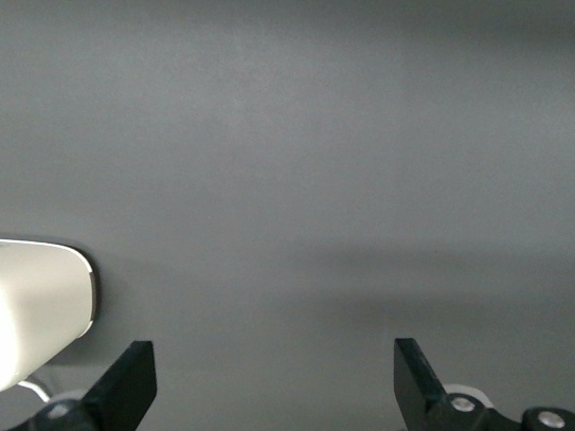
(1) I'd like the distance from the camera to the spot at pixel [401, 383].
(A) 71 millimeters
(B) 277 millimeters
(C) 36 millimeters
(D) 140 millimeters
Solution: D
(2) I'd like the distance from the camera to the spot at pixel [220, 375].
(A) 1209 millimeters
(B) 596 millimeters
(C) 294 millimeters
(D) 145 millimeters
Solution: B
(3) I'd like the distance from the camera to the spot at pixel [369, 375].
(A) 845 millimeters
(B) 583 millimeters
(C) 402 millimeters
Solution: B
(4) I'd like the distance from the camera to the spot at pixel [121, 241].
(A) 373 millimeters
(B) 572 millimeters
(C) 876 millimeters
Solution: B
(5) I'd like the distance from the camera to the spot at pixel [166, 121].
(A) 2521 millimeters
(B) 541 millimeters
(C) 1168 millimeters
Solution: B
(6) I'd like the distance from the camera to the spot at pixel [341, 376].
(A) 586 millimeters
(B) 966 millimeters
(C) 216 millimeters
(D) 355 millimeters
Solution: A
